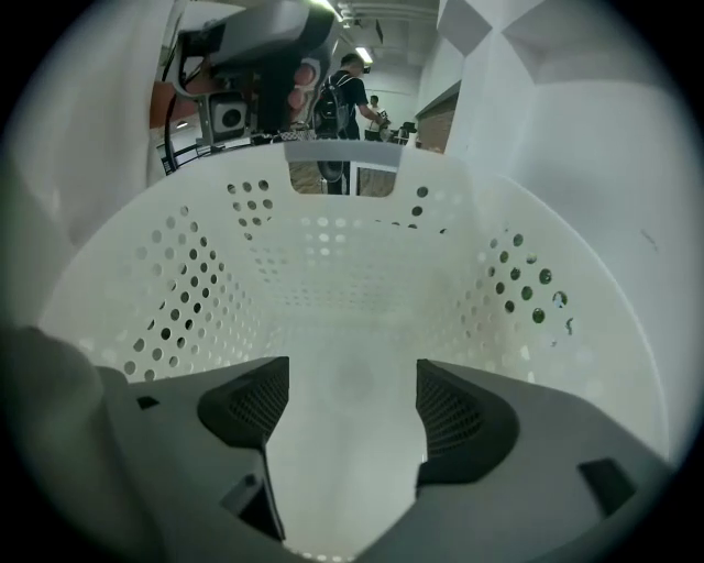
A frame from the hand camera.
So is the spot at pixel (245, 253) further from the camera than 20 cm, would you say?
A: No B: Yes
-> A
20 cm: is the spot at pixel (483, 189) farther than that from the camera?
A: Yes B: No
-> B
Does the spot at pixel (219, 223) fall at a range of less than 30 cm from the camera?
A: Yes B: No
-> A
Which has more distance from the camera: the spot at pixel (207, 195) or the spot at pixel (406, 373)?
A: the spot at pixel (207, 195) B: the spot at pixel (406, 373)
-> B
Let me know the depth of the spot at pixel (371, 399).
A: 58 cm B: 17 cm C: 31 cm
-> B
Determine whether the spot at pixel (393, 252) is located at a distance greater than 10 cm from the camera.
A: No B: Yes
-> B
